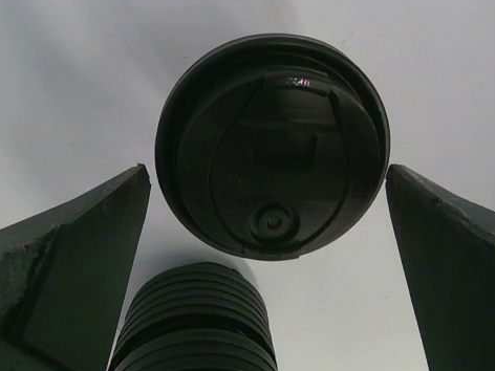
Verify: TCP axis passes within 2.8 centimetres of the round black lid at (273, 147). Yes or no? yes
